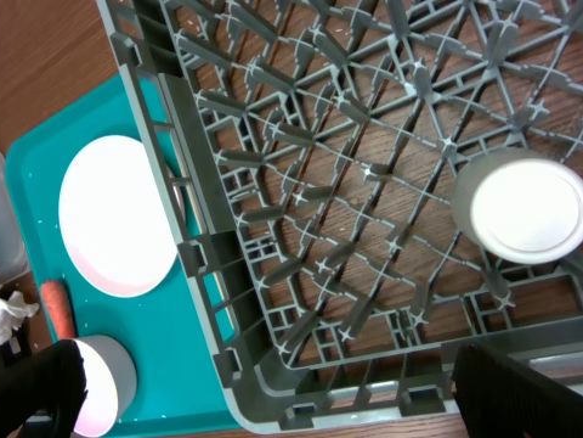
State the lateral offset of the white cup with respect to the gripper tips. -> right 13 cm
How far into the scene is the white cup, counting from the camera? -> 21 cm
